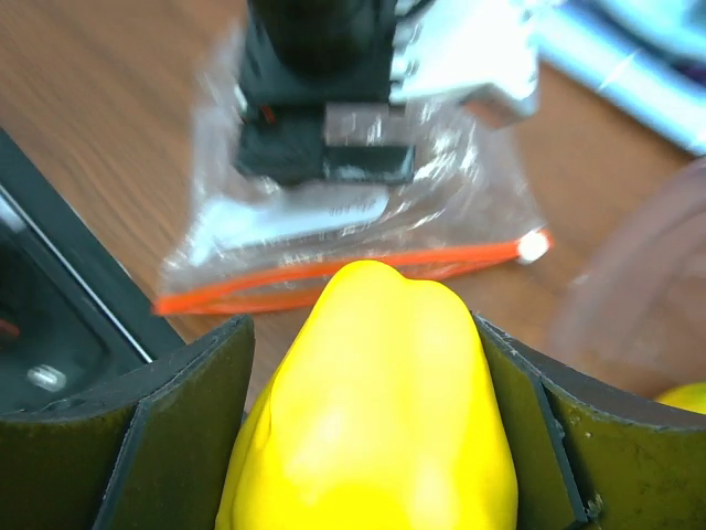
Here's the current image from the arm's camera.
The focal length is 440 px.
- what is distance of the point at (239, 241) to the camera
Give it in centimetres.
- Maybe 31.4 centimetres.
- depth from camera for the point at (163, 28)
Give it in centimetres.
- About 37.2 centimetres.
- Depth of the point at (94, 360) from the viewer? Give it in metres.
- 0.282 metres from the camera.
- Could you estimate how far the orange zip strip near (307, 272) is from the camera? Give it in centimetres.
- Roughly 30.7 centimetres.
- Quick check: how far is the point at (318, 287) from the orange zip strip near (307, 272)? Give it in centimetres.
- I'd say 1.4 centimetres.
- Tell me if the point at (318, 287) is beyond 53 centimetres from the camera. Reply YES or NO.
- NO
